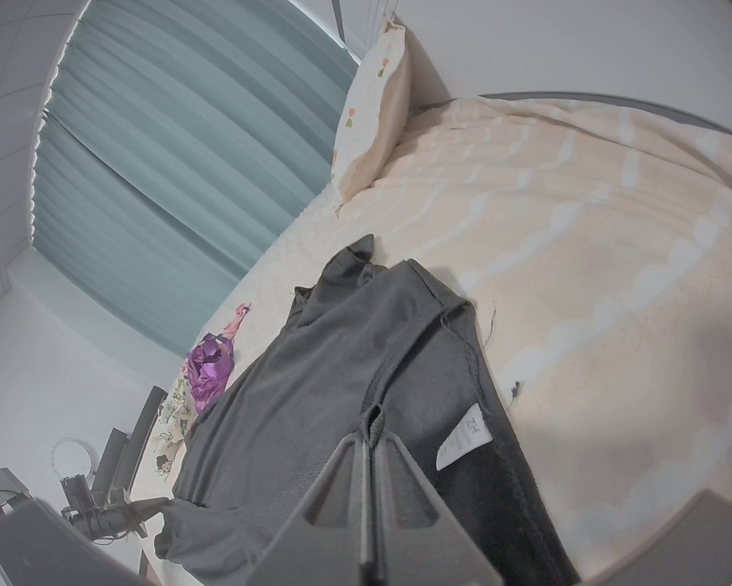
estimated depth of the spot at (487, 476): 78 mm
camera proximity the spot at (200, 315) vs the spot at (515, 232): the spot at (515, 232)
d(the spot at (487, 476), the spot at (468, 484)): 9 mm
camera range gap the spot at (185, 216) over the spot at (415, 113): 839 mm
depth reading for the spot at (223, 166): 1304 mm
the spot at (468, 484) depth from viewpoint: 81 mm
